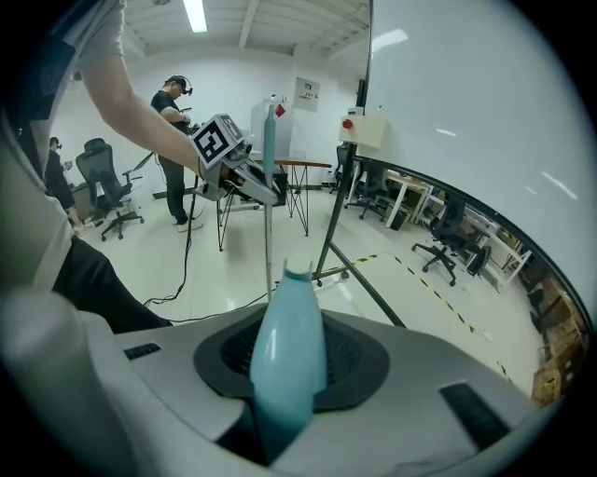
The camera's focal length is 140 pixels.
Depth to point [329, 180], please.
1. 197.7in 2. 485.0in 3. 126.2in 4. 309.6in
3
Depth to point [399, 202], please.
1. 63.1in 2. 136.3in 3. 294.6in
1
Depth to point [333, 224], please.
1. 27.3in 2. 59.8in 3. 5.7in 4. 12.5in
1
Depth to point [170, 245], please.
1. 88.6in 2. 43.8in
2
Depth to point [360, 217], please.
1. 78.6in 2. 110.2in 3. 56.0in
1
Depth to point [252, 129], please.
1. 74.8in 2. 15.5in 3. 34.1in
1
